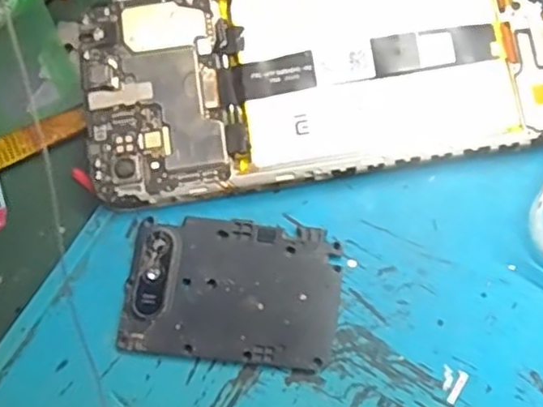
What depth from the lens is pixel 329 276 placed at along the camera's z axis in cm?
20.6

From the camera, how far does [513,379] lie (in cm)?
19.4

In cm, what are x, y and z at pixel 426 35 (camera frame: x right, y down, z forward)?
(5.2, -5.6, 20.6)

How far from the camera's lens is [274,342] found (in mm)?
201

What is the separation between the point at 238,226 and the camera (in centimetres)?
21.1

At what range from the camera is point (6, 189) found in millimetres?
229

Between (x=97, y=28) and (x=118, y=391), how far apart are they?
4.71 inches

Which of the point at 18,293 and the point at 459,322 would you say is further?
the point at 18,293

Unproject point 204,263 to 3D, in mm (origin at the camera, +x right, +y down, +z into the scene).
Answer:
(-21, 19, 209)

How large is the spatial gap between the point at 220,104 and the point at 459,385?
120mm

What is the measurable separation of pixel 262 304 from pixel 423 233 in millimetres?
58

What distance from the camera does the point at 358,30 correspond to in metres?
0.209

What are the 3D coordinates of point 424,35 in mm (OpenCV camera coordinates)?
(51, -56, 206)

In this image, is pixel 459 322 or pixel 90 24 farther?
pixel 90 24

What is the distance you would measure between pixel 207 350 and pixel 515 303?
0.100m

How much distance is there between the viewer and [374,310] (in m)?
0.204

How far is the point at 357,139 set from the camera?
8.11 inches

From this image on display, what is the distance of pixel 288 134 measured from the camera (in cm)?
20.8

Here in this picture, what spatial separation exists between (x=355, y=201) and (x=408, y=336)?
0.048 m
